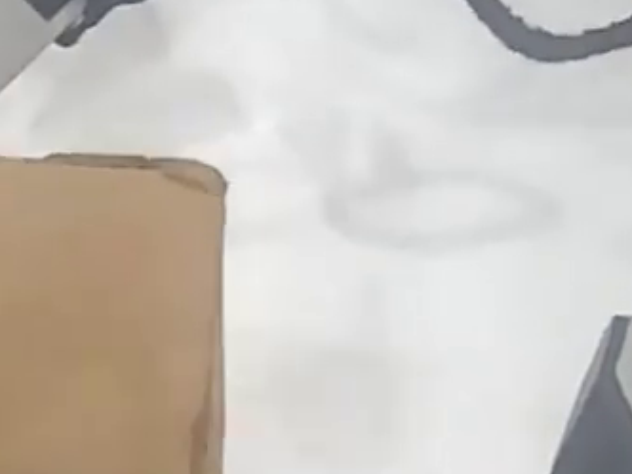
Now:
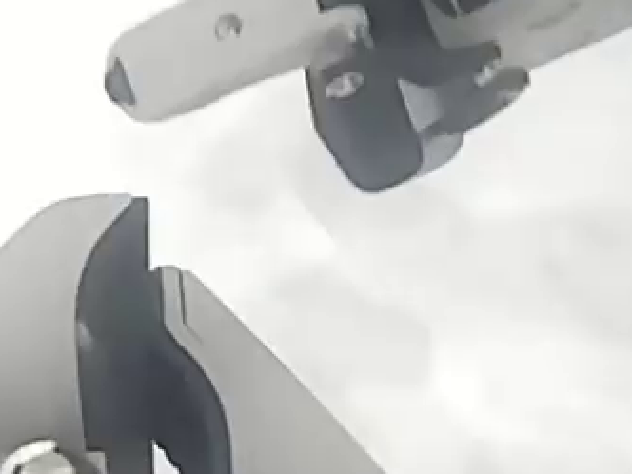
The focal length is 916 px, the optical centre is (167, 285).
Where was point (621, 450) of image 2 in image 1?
[235, 95]
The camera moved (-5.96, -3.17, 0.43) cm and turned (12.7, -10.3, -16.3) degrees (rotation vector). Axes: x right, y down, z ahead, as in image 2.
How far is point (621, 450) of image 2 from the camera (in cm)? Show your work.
In image 1: (235, 95)
Lens distortion: small
With the camera's turn undone = (235, 95) rotated by (-12.7, 10.3, 16.3) degrees = (423, 346)
Parallax in x = 423 - 621 = -198 px
Pixels from centre = 423 - 167 = 256 px
Depth = (focal length * move right - pixels from centre * move ahead) / parallax = (916 * (-5.96) - 256 * 0.43) / (-198) = (-5459.36 - 110.08) / (-198) = -5569.44 / (-198) = 28.1 cm
